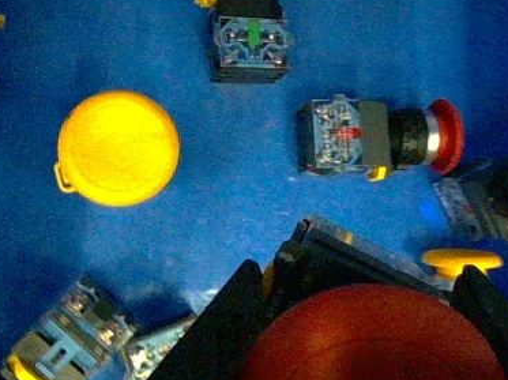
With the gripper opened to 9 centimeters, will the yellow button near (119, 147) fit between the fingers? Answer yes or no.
Yes
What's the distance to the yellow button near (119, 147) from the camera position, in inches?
The camera is 6.7 inches from the yellow button near (119, 147).
